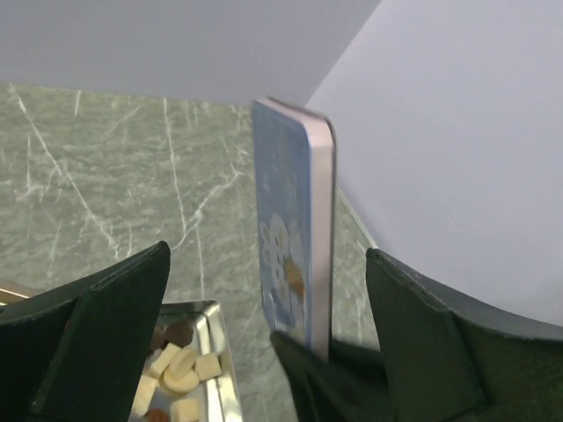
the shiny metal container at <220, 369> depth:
408 mm.
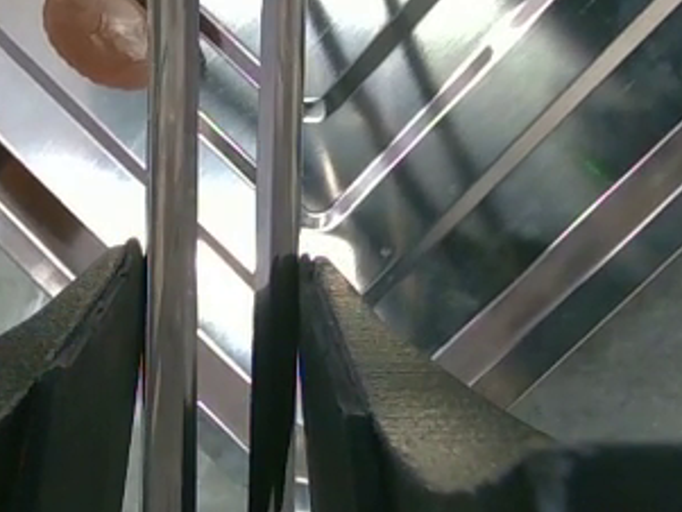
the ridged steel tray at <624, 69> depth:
223 mm.
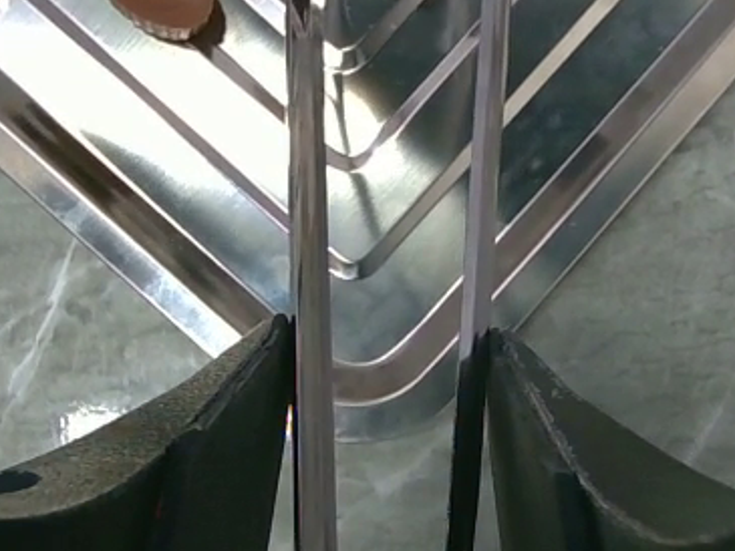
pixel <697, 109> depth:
224 mm.
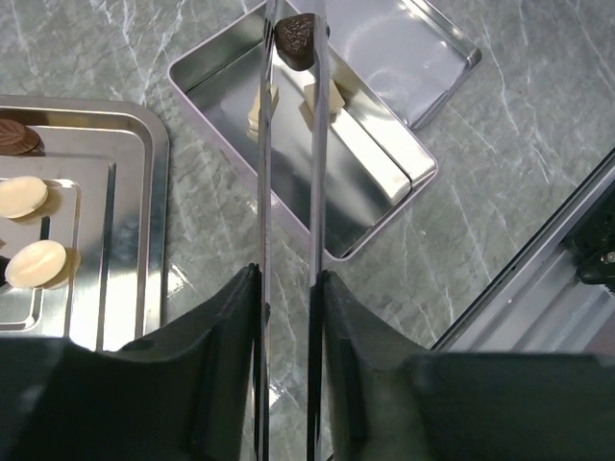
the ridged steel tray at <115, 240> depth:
285 mm.
